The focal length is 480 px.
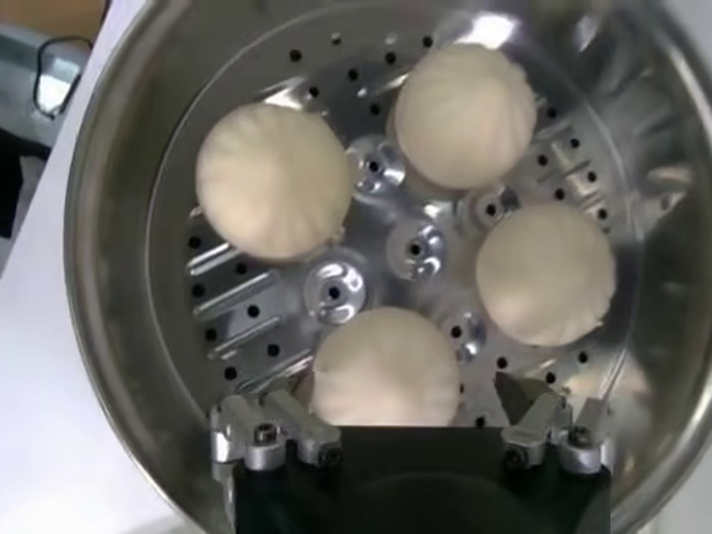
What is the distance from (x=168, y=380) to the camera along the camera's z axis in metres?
0.227

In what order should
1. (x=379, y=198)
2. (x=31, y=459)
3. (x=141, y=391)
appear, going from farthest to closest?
(x=31, y=459) → (x=379, y=198) → (x=141, y=391)

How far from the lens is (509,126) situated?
0.226 m

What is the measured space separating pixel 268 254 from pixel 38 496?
306mm

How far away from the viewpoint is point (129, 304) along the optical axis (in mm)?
215

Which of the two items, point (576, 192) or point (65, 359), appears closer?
point (576, 192)

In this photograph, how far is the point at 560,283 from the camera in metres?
0.222

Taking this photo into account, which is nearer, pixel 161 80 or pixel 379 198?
pixel 161 80

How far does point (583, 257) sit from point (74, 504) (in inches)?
15.98

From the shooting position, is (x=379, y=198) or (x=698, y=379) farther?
(x=379, y=198)

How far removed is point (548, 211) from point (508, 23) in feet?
0.371

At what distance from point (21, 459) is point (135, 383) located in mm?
238

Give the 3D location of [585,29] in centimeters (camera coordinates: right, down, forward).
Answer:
(12.1, -12.5, 24.2)

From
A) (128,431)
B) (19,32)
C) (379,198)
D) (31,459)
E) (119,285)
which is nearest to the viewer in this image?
(128,431)

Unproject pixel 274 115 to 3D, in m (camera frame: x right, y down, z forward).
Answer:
(-0.038, -0.071, 0.224)

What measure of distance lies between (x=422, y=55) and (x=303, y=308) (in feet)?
0.523

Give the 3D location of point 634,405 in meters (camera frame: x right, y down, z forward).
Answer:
(0.139, 0.069, 0.227)

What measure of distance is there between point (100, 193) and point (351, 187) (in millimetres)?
111

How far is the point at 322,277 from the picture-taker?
0.840 ft

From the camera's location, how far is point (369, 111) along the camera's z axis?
268 millimetres

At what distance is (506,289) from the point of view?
234 mm

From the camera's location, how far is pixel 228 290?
25.3 centimetres

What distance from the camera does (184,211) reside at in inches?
9.84
